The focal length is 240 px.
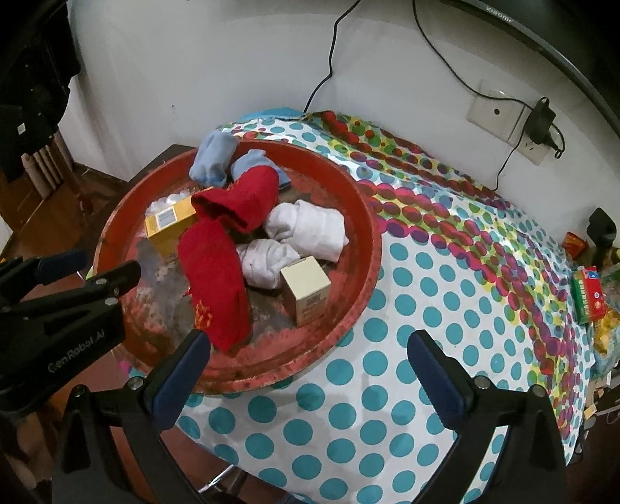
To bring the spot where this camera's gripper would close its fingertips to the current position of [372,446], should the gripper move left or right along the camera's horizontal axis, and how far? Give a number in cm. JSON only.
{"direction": "right", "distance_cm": 5.4}

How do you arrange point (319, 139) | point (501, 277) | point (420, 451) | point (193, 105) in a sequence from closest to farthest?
point (420, 451)
point (501, 277)
point (319, 139)
point (193, 105)

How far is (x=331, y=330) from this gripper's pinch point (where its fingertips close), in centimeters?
5.7

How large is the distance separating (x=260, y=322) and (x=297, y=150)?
0.779 feet

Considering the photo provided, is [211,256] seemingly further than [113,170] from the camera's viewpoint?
No

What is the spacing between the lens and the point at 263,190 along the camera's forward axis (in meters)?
0.220

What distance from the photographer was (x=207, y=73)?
0.407m

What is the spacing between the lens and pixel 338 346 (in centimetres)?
20.8

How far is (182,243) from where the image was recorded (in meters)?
0.190

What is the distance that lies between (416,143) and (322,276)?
1.177 ft

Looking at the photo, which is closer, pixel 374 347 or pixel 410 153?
pixel 374 347

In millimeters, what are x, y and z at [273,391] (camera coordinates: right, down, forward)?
(-31, 111, 183)

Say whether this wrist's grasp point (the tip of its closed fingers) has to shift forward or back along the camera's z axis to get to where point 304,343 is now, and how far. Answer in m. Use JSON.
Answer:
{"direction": "forward", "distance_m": 0.074}

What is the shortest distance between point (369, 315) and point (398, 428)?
11.7 centimetres

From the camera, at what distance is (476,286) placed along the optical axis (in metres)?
0.248

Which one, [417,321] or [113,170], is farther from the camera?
[113,170]

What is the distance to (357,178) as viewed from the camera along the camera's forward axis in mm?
333

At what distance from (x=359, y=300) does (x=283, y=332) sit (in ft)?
0.246

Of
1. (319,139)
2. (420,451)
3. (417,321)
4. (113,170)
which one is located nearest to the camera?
(420,451)

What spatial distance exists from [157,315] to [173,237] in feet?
0.276

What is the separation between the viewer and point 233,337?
0.599 ft

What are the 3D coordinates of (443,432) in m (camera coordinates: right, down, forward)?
(0.130, 0.164, 0.160)

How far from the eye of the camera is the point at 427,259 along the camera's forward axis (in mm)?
265

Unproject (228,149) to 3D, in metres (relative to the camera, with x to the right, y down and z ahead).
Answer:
(-0.107, -0.150, 0.281)

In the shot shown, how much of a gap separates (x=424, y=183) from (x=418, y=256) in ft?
0.511

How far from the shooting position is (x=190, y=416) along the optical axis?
0.163 m

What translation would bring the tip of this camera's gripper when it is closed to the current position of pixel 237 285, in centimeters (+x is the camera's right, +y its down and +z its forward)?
(-5.7, -1.9, 5.3)
